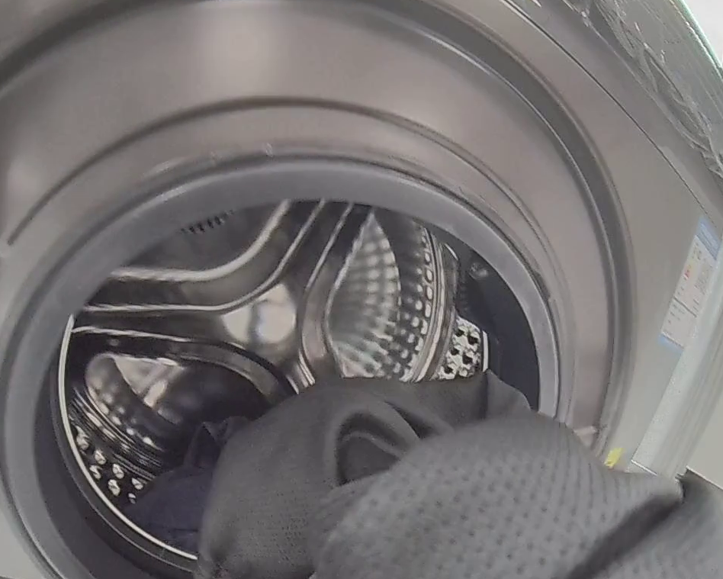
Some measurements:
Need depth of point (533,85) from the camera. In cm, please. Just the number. 17.1
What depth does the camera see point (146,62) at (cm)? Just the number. 12.4
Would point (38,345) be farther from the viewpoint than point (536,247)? No.
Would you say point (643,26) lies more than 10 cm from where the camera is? Yes.
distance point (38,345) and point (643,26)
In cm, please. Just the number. 33.9
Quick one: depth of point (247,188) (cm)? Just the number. 14.4
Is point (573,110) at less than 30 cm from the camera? Yes.
